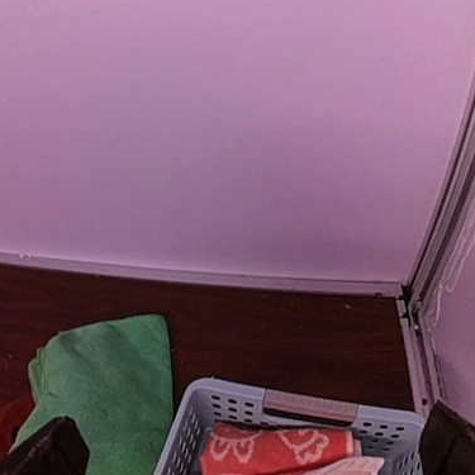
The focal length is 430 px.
nearest to gripper (the grey-blue plastic basket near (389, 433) | the green towel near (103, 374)):
The grey-blue plastic basket
the orange patterned cloth near (302, 471) alignment move from the gripper's centerline:
Right: 41 mm / down: 217 mm
forward reach from the fingertips to the orange patterned cloth near (302, 471):
129 mm
